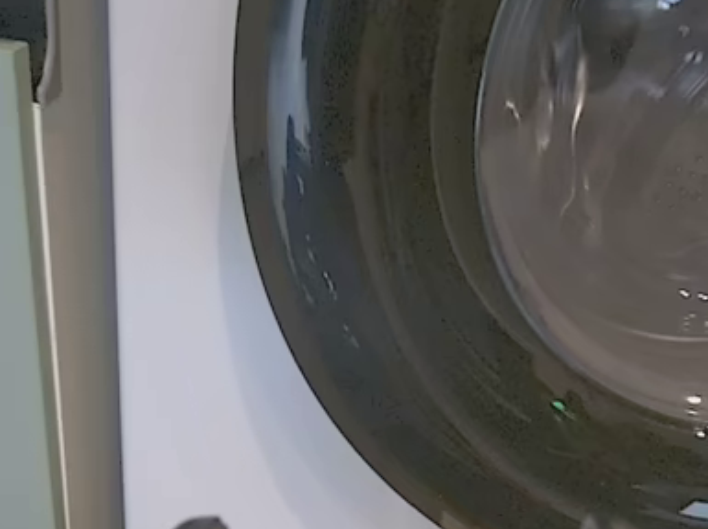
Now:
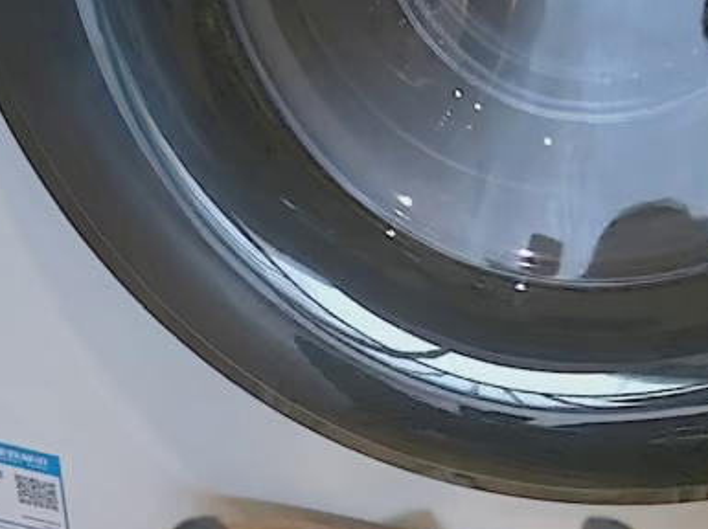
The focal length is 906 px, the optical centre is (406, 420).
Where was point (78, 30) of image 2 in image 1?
[363, 260]
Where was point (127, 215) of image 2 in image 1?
[390, 411]
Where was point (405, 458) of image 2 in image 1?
out of view
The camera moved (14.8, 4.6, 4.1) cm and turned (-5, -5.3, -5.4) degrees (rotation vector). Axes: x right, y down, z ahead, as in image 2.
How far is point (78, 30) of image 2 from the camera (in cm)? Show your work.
In image 1: (363, 260)
Lens distortion: too large to triangulate
Estimated depth ≈ 33.6 cm
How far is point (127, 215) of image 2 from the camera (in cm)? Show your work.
In image 1: (390, 411)
Lens distortion: small
With the camera's turn undone = (390, 411) rotated by (5, 5.3, 5.4) degrees = (479, 334)
Disparity in x = 479 - 127 = 352 px
Pixels from centre = 479 - 406 = 73 px
Depth = (focal length × move right - pixels from centre × move ahead) / disparity = (906 × 14.8 - 73 × 4.1) / 352 = (13408.8 - 299.3) / 352 = 13109.5 / 352 = 37.2 cm
